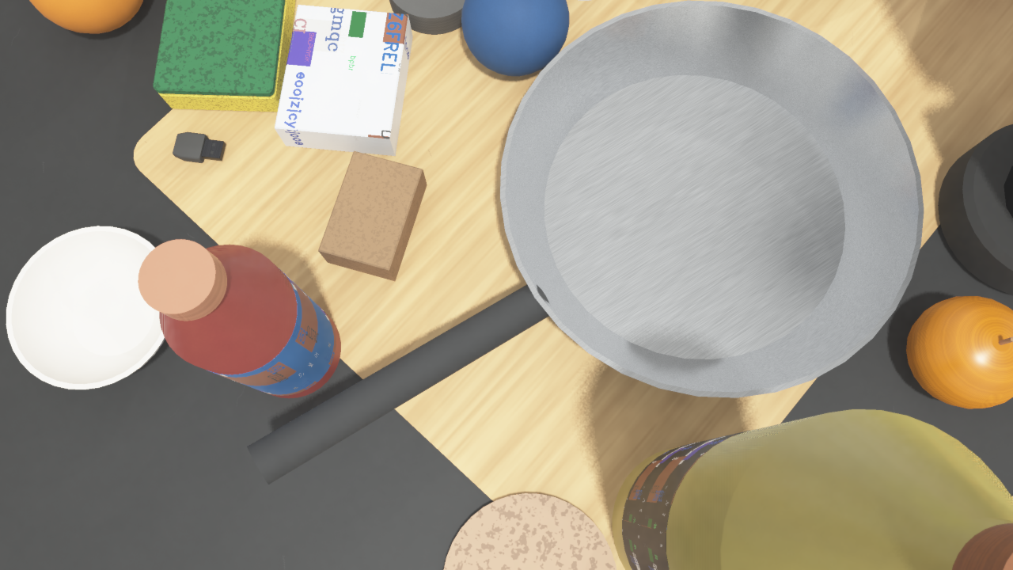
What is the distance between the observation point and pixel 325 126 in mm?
474

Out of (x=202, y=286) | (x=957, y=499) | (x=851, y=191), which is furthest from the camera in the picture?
(x=851, y=191)

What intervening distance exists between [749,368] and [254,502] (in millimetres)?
291

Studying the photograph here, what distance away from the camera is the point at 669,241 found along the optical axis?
48.0 centimetres

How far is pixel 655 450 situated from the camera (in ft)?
1.48

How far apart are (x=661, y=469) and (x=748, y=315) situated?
5.76 inches

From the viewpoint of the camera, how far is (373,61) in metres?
0.48

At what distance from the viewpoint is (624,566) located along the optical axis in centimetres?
42.9

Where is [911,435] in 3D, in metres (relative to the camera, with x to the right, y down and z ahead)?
(0.109, 0.041, 0.211)

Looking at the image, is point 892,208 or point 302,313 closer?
point 302,313

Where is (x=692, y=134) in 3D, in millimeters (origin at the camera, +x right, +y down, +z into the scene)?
(118, -96, 497)

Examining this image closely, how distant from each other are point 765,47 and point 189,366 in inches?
15.77

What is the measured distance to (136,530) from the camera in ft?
1.45

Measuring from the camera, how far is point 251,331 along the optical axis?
33.7cm

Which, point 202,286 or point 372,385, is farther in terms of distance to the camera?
point 372,385

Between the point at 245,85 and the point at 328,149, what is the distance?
0.06 metres

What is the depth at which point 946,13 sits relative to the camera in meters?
0.52
